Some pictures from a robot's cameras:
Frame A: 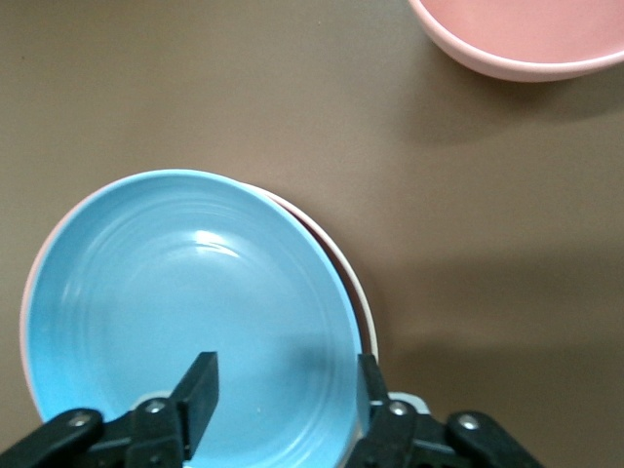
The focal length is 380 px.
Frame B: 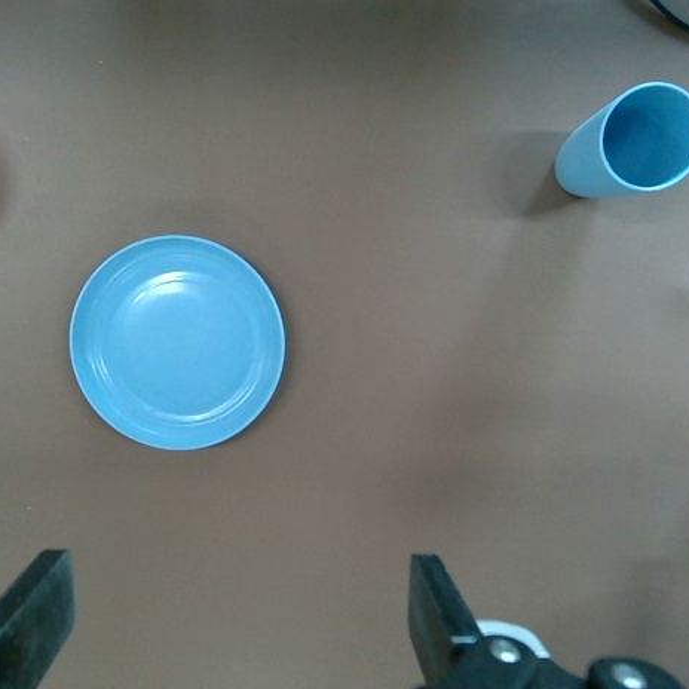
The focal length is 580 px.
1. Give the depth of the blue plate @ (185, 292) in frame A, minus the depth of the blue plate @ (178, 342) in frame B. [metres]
-0.322 m
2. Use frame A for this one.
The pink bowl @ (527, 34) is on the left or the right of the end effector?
Right
